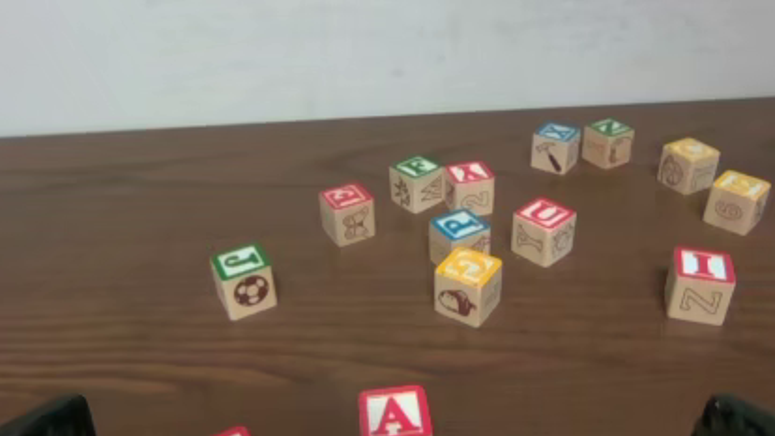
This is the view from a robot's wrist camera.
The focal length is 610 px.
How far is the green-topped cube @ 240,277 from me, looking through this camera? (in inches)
About 14.0 in
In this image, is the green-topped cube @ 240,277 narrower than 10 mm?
No
